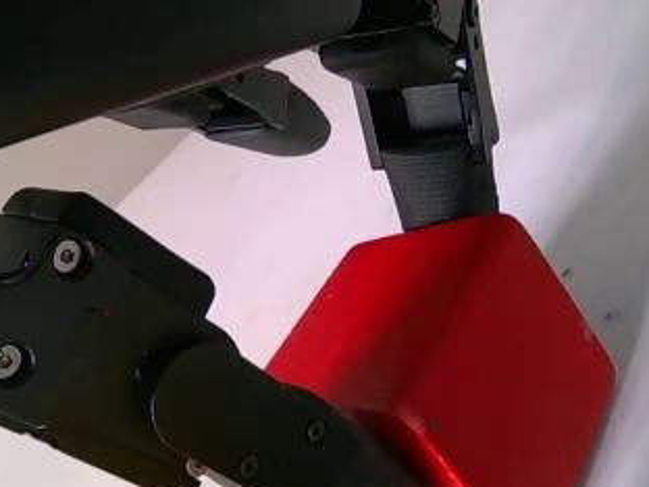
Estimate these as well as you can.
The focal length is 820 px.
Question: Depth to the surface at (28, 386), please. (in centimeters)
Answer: ~8.4 centimeters

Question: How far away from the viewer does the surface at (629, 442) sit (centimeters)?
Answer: ~15.7 centimeters

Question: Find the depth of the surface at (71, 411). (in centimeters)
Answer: ~8.8 centimeters

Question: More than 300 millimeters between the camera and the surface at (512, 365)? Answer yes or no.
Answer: No

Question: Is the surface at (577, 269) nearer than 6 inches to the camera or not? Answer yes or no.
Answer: No

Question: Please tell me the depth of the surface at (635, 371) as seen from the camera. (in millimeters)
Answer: ~168 millimeters

